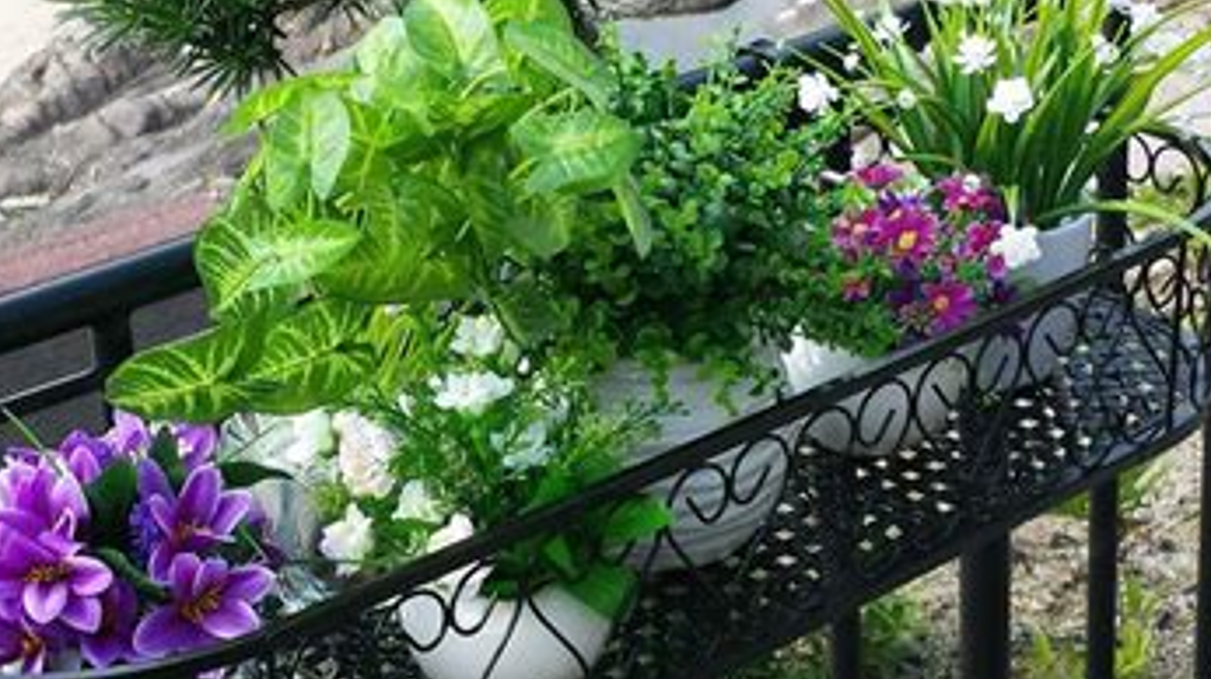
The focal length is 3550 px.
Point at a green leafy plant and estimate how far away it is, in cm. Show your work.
Pixel: (393, 201)
Edge pixels: (141, 411), (575, 40)
Apparent size = sqrt((575 - 141)^2 + (411 - 40)^2) = 571 px
Physical size: about 28.8 cm
Depth = focal length * physical size / apparent size = 3550 * 28.8 / 571 = 179.1 cm
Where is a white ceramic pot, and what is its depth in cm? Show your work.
Pixel: (502, 642)
Edge pixels: (400, 624), (603, 649)
Apparent size = sqrt((603 - 400)^2 + (649 - 624)^2) = 205 px
Physical size: about 10.4 cm
Depth = focal length * physical size / apparent size = 3550 * 10.4 / 205 = 180.1 cm
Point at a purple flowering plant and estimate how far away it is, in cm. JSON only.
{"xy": [96, 561], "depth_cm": 167.4}
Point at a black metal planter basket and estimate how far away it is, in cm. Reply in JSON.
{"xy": [425, 635], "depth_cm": 182.6}
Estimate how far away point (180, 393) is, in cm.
178.6
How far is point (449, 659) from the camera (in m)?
1.814
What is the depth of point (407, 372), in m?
1.839
